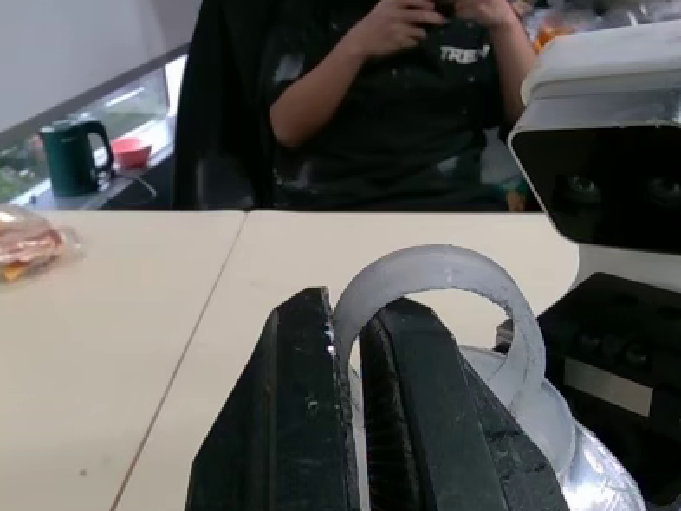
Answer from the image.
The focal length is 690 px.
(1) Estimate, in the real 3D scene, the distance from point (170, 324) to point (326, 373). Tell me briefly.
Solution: Around 448 millimetres.
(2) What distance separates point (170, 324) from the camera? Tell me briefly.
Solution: Approximately 504 millimetres.
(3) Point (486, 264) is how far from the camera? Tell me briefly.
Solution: Roughly 99 millimetres.
